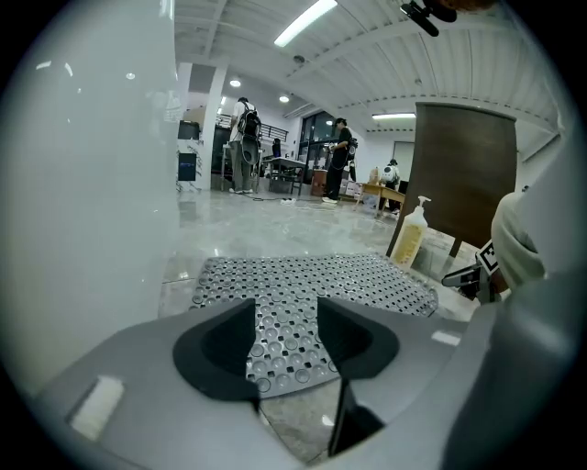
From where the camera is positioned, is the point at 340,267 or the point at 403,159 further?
the point at 403,159

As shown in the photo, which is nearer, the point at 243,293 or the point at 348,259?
the point at 243,293

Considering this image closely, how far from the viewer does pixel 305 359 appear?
173 millimetres

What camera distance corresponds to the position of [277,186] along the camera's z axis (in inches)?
130.27

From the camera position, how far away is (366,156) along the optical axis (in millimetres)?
4704

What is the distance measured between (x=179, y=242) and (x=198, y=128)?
2916 mm

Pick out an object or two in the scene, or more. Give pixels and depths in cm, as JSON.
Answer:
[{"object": "mat", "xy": [312, 281], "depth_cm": 36.6}]

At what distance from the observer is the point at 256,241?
22.08 inches

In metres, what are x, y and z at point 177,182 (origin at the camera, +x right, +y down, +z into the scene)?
(-1.696, -0.760, 1.677)

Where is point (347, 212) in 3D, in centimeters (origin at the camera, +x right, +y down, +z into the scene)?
(75.3, -26.6, 173.8)

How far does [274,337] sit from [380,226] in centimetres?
142.7

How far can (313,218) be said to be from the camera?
1.095 meters

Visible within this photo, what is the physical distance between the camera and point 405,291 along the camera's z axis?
34.7 centimetres

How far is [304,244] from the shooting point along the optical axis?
60.4 centimetres

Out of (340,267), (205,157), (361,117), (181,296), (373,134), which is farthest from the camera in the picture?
(373,134)

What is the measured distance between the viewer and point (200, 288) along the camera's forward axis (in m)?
0.270

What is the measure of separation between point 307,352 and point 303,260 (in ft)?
0.981

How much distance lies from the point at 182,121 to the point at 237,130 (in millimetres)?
1279
